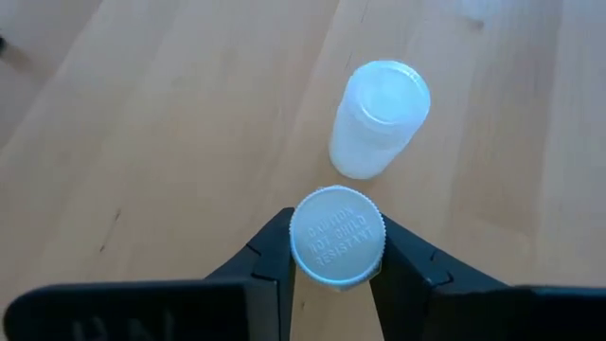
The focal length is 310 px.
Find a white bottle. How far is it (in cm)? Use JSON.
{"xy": [385, 102], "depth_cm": 11.2}
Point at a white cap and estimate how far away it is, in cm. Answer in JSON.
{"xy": [337, 225], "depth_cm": 8.4}
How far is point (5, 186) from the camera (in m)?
0.159
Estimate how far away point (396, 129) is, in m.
0.112
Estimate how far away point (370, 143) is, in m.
0.123
